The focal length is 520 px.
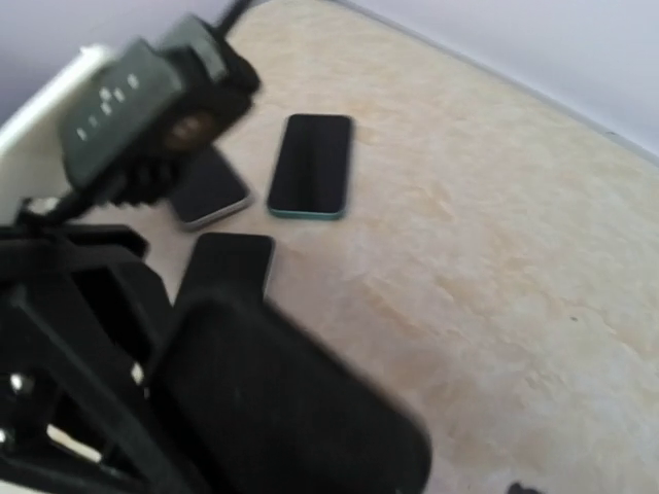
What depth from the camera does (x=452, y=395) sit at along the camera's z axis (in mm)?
350

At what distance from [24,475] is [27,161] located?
90 millimetres

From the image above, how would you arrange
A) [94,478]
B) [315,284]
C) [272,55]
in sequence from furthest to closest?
[272,55]
[315,284]
[94,478]

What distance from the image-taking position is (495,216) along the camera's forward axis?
0.451 meters

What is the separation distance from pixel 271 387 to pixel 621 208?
0.446 meters

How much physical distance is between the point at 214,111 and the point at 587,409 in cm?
32.9

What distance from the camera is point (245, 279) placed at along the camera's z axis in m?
0.410

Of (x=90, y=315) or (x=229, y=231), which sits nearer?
(x=90, y=315)

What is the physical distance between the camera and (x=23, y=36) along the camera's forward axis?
1.859 feet

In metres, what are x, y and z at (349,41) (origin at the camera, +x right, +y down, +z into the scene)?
(0.033, -0.267, 0.655)

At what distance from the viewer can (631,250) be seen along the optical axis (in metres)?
0.420

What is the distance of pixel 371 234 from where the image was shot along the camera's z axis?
1.462 feet

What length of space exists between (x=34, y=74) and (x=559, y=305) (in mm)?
652

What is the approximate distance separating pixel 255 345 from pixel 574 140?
500 millimetres

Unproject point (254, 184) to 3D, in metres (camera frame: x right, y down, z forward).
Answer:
(-0.066, -0.059, 0.490)

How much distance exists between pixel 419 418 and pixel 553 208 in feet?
0.781

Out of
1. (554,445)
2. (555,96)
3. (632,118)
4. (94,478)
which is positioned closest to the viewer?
(94,478)

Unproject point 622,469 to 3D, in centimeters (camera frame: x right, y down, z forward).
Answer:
(19.8, 14.8, 30.6)

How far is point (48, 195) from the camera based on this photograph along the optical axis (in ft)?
0.500

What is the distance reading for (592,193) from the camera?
465 millimetres

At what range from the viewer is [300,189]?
47.1 centimetres

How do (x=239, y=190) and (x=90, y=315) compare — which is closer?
(x=90, y=315)

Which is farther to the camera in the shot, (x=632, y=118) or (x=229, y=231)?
(x=632, y=118)
